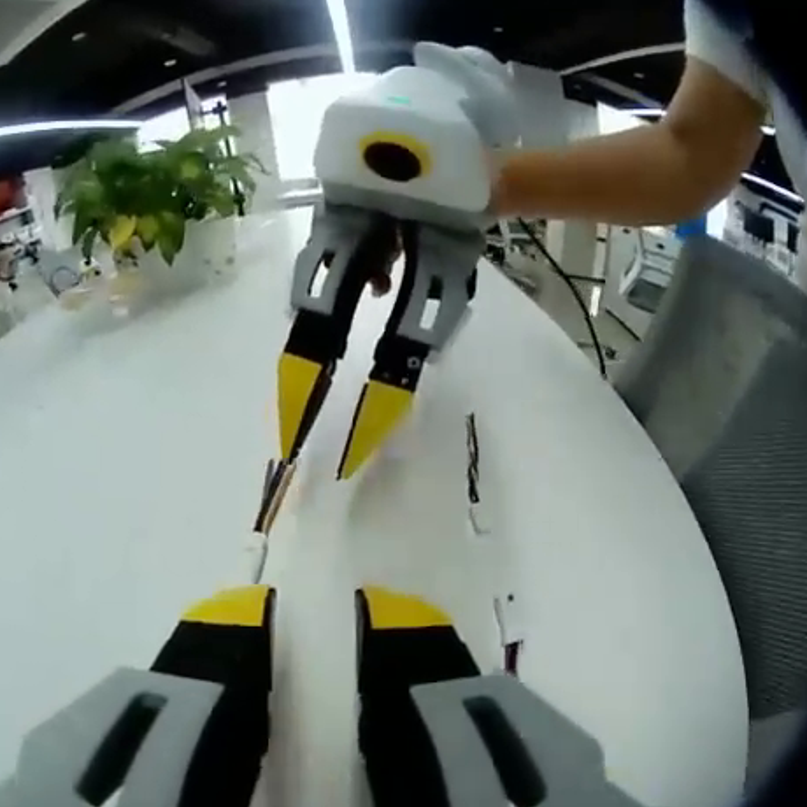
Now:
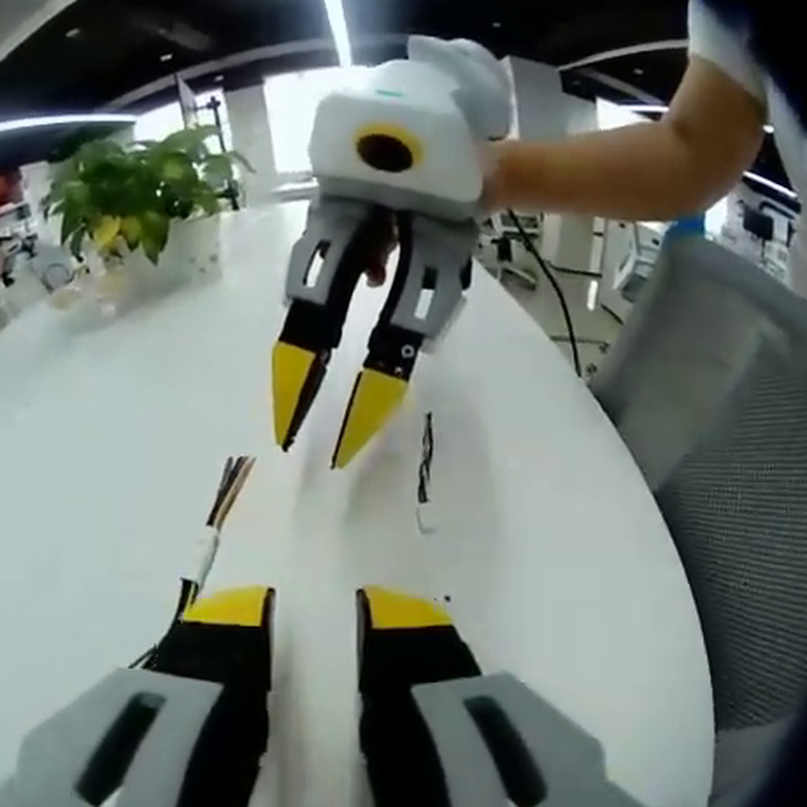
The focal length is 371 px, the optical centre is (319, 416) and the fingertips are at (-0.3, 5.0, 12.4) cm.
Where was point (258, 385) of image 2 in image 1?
[266, 395]
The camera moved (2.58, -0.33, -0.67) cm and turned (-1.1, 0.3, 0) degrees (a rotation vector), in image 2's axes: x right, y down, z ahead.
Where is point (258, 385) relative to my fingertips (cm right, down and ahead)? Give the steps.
In image 1: (266, 395)
Lens distortion: small
With the camera's turn undone = (266, 395) rotated by (1.1, -0.3, 0) degrees = (264, 388)
Shift in x = 264 - 258 = 6 px, too small to triangulate
Depth by eye: about 31.7 cm
Right of the camera = (x - centre x) * depth / focal length = (258 - 319) * 31.7 / 371 = -5.2 cm
Down from the camera = (y - centre y) * depth / focal length = (385 - 416) * 31.7 / 371 = -2.6 cm
From the fingertips = (right, down, depth) - fingertips = (-5.2, -2.6, 31.7) - (-0.3, 5.0, 12.4) = (-4.9, -7.6, 19.3) cm
Between the fingers? no
